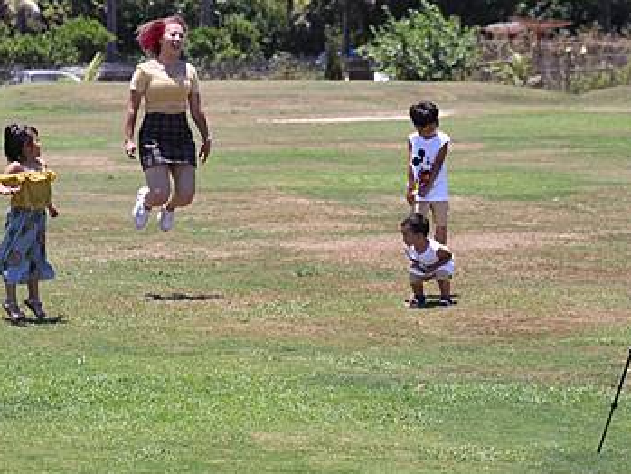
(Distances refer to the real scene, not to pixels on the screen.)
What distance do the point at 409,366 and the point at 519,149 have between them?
2280 cm

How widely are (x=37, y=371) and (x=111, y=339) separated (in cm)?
138

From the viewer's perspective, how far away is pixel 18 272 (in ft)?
50.7

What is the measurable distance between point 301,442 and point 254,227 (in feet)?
36.2

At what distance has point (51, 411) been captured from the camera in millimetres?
12524

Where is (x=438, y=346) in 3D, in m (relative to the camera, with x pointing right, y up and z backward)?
(0.85, -0.76, -14.92)

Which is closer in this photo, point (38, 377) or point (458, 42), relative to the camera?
point (38, 377)

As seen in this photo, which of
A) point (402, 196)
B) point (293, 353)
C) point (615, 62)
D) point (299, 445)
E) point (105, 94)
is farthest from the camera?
point (615, 62)

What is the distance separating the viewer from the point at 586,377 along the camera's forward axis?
13745 millimetres

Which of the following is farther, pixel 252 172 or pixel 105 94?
pixel 105 94

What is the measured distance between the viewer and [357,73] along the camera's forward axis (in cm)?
6841

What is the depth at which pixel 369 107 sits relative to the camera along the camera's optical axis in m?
51.8

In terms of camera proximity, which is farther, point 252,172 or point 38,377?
point 252,172

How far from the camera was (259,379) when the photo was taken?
1349 cm

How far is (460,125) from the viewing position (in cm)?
4320

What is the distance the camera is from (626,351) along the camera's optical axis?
48.2 feet

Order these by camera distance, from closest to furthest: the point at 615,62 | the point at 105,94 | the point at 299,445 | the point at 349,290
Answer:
the point at 299,445 → the point at 349,290 → the point at 105,94 → the point at 615,62

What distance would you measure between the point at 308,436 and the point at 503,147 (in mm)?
25594

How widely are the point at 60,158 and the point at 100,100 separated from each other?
1639cm

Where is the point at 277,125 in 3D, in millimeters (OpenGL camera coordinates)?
(-799, 2340, -45205)

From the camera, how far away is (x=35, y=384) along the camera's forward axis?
43.4 ft

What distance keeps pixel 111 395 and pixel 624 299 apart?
221 inches

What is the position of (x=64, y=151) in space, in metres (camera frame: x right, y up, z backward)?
(-4.35, 1.49, -37.20)
